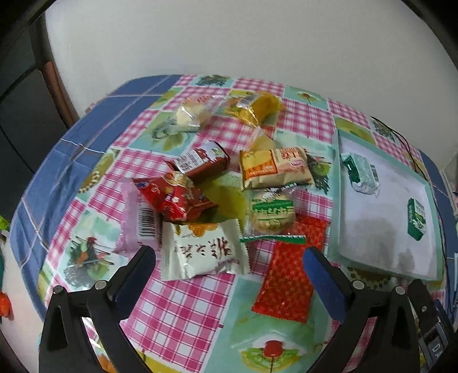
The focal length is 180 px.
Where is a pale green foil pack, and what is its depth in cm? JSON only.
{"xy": [362, 173], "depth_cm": 20.1}
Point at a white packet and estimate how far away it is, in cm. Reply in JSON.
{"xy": [203, 253], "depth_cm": 16.2}
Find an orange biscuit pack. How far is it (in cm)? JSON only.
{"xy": [274, 168], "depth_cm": 20.0}
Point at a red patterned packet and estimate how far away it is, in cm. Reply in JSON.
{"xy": [288, 278], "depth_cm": 15.7}
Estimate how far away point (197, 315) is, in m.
0.14
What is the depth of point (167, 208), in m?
0.17
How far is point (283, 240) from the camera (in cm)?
17.1
